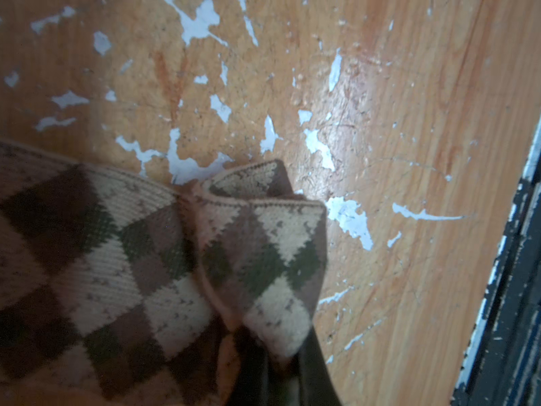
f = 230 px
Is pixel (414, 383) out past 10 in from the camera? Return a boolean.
false

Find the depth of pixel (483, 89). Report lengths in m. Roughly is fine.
0.12 m

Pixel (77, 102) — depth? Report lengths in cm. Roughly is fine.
8 cm

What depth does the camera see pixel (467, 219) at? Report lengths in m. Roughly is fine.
0.13 m

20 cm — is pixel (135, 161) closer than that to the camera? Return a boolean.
true

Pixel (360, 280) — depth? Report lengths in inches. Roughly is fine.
5 in

